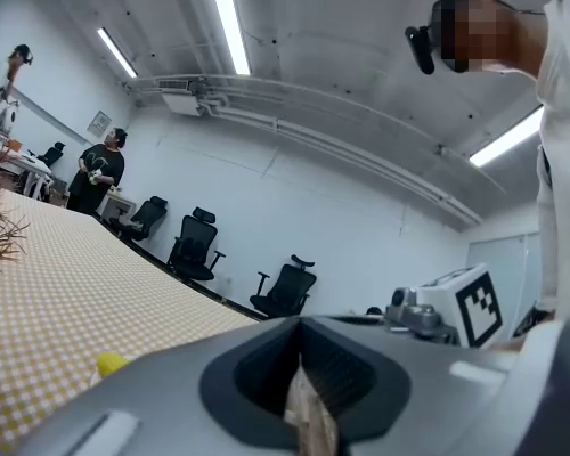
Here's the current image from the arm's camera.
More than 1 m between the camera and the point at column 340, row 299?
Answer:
Yes
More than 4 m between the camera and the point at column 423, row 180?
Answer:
No
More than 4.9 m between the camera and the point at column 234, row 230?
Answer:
No
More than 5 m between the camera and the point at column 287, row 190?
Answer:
No
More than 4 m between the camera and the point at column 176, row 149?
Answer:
No
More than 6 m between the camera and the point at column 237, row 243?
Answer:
No
